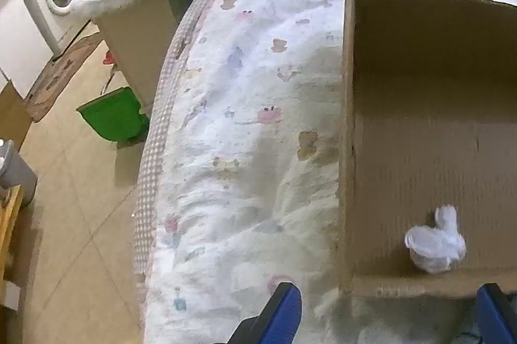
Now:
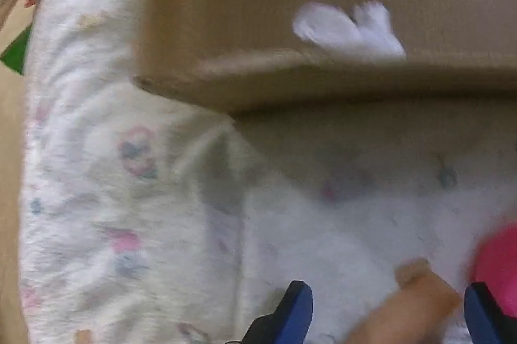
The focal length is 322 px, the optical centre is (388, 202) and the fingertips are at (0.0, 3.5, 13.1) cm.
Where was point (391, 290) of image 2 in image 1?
out of view
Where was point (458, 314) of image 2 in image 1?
out of view
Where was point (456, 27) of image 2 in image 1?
[501, 220]
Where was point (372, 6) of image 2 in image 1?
[446, 210]
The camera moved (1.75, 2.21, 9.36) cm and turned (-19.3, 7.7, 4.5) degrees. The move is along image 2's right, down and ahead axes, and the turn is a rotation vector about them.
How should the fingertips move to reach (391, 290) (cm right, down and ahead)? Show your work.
In image 1: out of view, so can't triangulate
Depth ≈ 14.0 cm
Right of the camera = (x - centre x) * depth / focal length = (391 - 388) * 14.0 / 322 = 0.1 cm
Down from the camera = (y - centre y) * depth / focal length = (290 - 202) * 14.0 / 322 = 3.8 cm
Offset = (right, down, depth) - fingertips = (0.1, 3.8, 14.0) - (0.0, 3.5, 13.1) = (0.1, 0.3, 0.9) cm
If I closed now, would that point be between the fingertips? maybe
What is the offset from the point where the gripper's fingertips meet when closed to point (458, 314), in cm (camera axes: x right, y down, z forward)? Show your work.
In image 1: out of view, so can't triangulate
Depth ≈ 13.7 cm
Right of the camera ≈ 3.2 cm
Down from the camera ≈ 5.1 cm
Offset = (right, down, depth) - fingertips = (3.2, 5.1, 13.7) - (0.0, 3.5, 13.1) = (3.2, 1.6, 0.6) cm
If I closed now, would that point be between the fingertips? maybe
